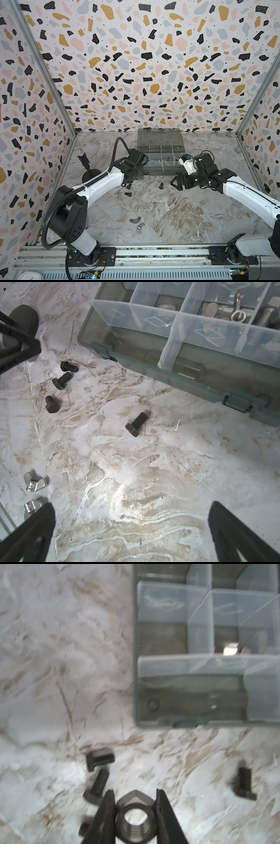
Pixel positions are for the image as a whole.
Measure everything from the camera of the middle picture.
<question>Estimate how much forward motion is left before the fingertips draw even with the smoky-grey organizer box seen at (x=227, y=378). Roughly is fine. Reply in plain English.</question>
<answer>Roughly 6 inches ahead of the tips.</answer>
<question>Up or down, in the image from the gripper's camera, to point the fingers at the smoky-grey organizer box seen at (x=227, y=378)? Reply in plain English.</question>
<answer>It has to go up to point at the smoky-grey organizer box seen at (x=227, y=378).</answer>
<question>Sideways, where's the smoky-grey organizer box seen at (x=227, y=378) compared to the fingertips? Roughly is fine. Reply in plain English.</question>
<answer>5 inches to the right, roughly.</answer>
